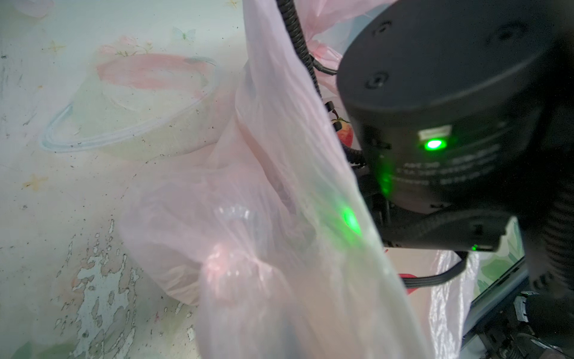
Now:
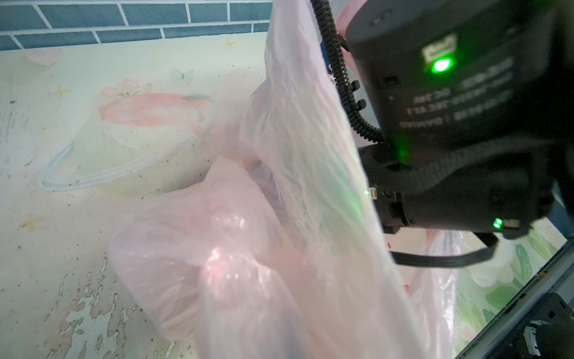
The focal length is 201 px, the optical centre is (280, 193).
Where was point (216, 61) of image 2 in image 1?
[219, 21]
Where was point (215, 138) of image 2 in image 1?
[219, 105]
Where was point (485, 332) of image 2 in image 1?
[478, 301]
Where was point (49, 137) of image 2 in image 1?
[46, 96]
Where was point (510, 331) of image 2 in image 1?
[501, 301]
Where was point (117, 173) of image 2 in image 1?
[120, 137]
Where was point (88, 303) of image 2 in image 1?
[98, 262]
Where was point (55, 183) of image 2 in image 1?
[56, 144]
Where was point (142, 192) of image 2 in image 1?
[146, 157]
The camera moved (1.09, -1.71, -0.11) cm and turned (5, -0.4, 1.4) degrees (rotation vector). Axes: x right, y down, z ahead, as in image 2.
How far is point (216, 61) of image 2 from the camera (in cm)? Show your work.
Match in image 1: (219, 21)
Lens distortion: small, but non-square pixels can throw off triangulation
Depth ≈ 43.5 cm
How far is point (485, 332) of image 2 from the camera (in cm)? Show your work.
Match in image 1: (478, 301)
Lens distortion: small, but non-square pixels can throw off triangulation
Depth ≈ 29.1 cm
